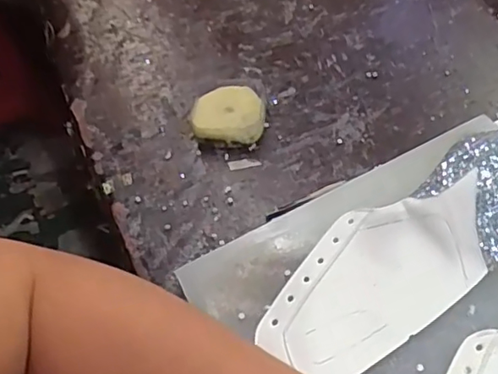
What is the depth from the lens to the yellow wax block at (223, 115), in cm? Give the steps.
Opposite edges: (190, 115), (265, 115)
True size across the view ≈ 6.9 cm
Size in pixels = 265 − 190 = 75 px
Focal length ≈ 560 px
Distance from the camera = focal length × true size ÷ size in pixels = 560 × 6.9 ÷ 75 = 51.5 cm
